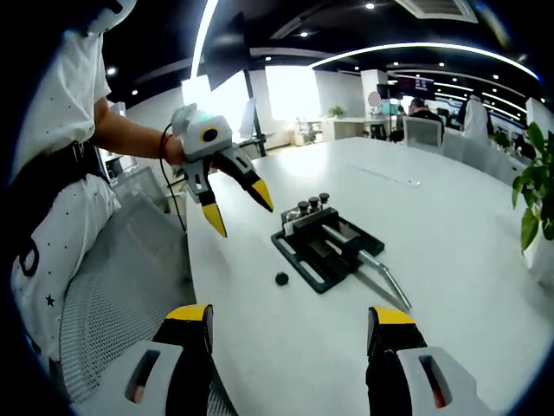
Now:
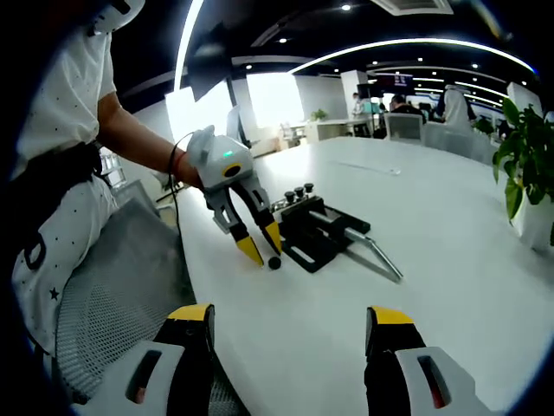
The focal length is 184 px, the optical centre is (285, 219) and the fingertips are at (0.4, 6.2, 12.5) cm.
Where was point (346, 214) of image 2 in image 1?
[360, 230]
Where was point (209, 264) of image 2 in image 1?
[214, 270]
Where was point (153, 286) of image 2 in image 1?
[155, 289]
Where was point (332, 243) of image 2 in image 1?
[344, 264]
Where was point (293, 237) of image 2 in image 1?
[303, 251]
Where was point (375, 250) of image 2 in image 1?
[387, 278]
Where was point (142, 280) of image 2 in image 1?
[144, 283]
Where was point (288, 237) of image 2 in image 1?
[298, 250]
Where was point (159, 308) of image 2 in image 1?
[161, 313]
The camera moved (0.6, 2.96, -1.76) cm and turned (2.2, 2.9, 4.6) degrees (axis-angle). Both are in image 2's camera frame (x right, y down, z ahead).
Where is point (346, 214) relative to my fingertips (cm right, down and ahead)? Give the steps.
Match in image 1: (360, 230)
Lens distortion: small
With the camera's turn undone = (360, 230) rotated by (-2.2, -2.9, -4.6) degrees = (350, 231)
Disparity in y = 231 - 214 = 17 px
Pixels from centre = 231 - 219 = 12 px
Depth = (focal length · move down - pixels from centre · move ahead) / disparity = (184 · 2.96 - 12 · (-1.76)) / 17 = (544.64 - (-21.12)) / 17 = 565.76 / 17 = 33.3 cm
Right of the camera ≈ 11.5 cm
Down from the camera ≈ -1.0 cm
From the fingertips = (right, down, depth) - fingertips = (11.5, -1.0, 33.3) - (0.4, 6.2, 12.5) = (11.1, -7.2, 20.8) cm
Between the fingers? no
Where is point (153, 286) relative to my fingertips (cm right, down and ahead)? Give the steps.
Match in image 1: (155, 289)
Lens distortion: too large to triangulate
Depth by eye ≈ 23.6 cm
Right of the camera ≈ -22.2 cm
Down from the camera ≈ 11.2 cm
From the fingertips = (right, down, depth) - fingertips = (-22.2, 11.2, 23.6) - (0.4, 6.2, 12.5) = (-22.6, 5.0, 11.1) cm
Between the fingers? no
